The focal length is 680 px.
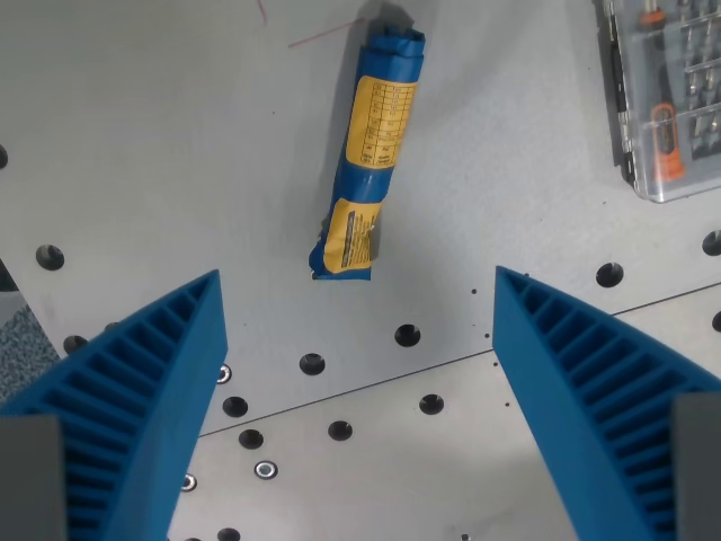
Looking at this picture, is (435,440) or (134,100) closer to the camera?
(134,100)

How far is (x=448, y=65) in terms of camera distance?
398 millimetres

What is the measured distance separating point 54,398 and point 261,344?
373 millimetres

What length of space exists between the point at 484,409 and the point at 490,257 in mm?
122

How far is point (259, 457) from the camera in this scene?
516 millimetres

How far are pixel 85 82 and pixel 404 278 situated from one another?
22.8 cm

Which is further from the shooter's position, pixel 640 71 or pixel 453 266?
pixel 453 266

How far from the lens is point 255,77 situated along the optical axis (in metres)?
0.397

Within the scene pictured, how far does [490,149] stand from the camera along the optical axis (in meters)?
0.420

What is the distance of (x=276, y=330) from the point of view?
47.0 centimetres

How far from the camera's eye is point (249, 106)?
40.4 centimetres

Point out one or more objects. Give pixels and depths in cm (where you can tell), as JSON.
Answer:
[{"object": "grey perforated table", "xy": [158, 147], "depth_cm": 41.3}, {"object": "clear bit case", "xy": [670, 96]}, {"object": "blue bag", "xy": [372, 152], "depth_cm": 38.3}]

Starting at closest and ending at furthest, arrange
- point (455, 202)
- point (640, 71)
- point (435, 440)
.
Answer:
point (640, 71)
point (455, 202)
point (435, 440)

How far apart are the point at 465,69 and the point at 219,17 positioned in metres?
0.143

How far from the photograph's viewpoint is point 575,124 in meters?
0.416

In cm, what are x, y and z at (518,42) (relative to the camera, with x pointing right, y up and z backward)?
(8.9, 13.5, -39.4)

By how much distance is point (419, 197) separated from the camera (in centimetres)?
43.3

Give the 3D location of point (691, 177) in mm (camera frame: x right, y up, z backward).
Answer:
(196, 60, -412)
